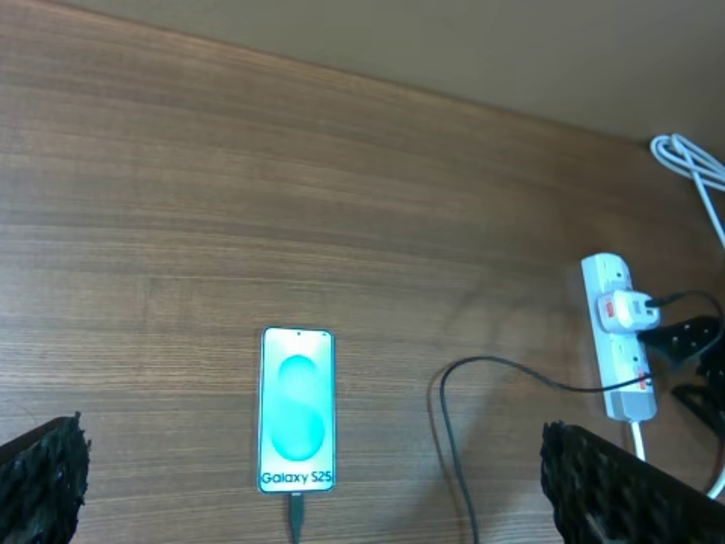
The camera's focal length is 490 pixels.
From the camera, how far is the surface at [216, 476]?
40.7cm
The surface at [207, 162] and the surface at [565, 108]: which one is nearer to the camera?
the surface at [207, 162]
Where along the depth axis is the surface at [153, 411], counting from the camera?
40.1cm
